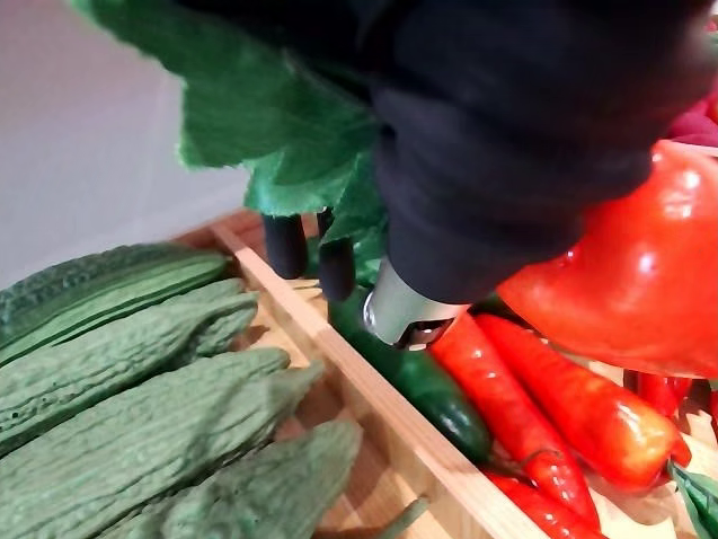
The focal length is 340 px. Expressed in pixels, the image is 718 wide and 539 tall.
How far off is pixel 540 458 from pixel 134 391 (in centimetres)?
22.5

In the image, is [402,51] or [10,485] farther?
[10,485]

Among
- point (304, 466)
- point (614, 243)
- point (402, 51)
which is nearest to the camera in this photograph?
point (402, 51)

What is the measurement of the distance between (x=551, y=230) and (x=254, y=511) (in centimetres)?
12.9

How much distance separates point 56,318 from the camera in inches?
10.87

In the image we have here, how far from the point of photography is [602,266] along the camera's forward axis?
0.077 metres

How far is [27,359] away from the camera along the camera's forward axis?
210 millimetres

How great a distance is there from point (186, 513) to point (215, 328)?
0.503 ft

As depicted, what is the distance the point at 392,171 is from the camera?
0.224 ft

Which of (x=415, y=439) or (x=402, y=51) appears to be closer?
(x=402, y=51)

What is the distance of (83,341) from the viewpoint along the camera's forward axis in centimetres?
22.1

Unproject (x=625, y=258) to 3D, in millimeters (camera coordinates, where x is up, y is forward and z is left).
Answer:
(2, 74, -59)

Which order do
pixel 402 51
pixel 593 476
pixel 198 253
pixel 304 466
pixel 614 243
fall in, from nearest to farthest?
pixel 402 51, pixel 614 243, pixel 304 466, pixel 593 476, pixel 198 253

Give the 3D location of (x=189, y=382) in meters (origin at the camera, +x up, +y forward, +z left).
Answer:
(-0.062, 0.187, 0.092)

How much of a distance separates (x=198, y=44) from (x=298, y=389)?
15.2 centimetres

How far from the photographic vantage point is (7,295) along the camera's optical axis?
11.73 inches

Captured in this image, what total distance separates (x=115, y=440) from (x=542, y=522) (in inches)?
7.41

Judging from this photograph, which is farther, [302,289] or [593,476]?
[302,289]

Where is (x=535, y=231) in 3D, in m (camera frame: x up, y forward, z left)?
(0.007, 0.064, -0.033)

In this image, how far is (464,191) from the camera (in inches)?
2.28

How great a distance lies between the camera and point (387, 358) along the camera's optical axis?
0.221m

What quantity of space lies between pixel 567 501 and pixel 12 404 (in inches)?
11.47

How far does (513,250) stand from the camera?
2.58 inches
